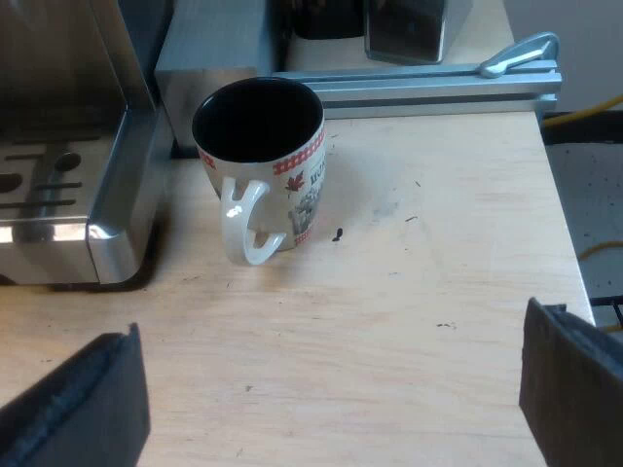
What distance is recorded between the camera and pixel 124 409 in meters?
0.10

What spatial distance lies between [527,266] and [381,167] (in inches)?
5.53

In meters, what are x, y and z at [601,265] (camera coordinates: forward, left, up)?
(1.407, -0.658, -0.050)

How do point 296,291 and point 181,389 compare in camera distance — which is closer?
point 181,389

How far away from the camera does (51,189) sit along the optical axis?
1.341 feet

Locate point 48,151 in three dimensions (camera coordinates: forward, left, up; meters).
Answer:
(0.434, 0.197, 0.067)

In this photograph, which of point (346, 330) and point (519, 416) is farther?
point (346, 330)

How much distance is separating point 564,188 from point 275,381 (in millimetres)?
1400

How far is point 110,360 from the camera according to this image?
0.09 meters

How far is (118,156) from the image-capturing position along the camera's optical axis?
0.43m

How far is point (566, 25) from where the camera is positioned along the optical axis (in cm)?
135.7

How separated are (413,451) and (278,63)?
1.197 ft

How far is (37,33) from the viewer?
0.42 meters

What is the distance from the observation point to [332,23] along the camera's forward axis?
23.21 inches

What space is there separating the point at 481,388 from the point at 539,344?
26.0 cm

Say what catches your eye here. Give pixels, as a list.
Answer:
- mug (261, 161)

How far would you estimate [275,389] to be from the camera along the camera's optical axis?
361 mm

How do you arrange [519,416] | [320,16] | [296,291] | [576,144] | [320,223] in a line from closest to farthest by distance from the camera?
[519,416]
[296,291]
[320,223]
[320,16]
[576,144]
